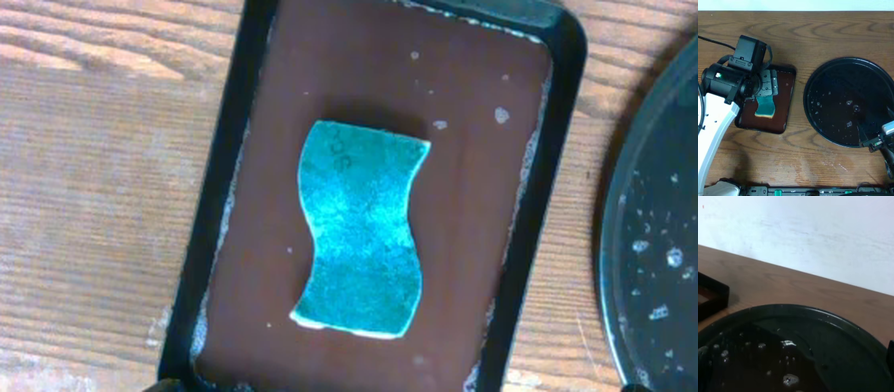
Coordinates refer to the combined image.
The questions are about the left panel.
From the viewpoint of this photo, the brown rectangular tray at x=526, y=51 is 31.5 cm away.
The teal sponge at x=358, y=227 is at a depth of 29.4 cm.
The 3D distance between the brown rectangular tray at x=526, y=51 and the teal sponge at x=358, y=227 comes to 15.0 cm.
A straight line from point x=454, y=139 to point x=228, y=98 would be 13.3 cm long.
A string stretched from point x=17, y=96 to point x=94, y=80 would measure 4.7 cm.
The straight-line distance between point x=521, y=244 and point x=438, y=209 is 5.4 cm.
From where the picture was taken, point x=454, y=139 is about 31.7 cm away.
